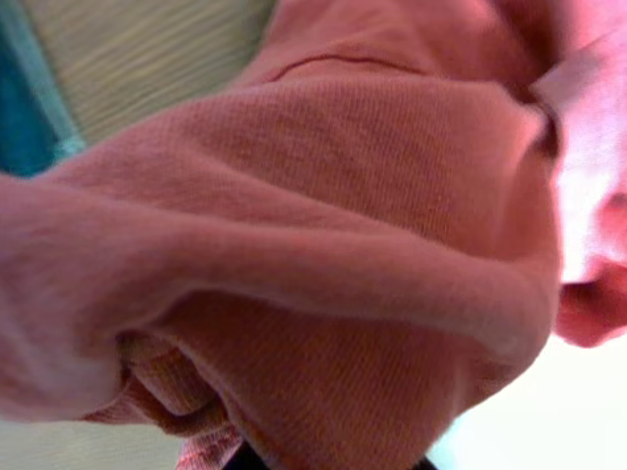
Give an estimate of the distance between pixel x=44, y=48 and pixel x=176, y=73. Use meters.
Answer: They're about 0.091 meters apart.
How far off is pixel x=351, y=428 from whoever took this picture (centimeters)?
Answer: Close to 7.0 centimeters.
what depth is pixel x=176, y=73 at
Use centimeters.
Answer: Close to 25.7 centimeters.
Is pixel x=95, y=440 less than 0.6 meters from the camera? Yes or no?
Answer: Yes.
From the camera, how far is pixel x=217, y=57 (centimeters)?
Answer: Depth: 24.8 centimeters.
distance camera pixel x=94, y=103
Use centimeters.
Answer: Approximately 27.7 centimeters.
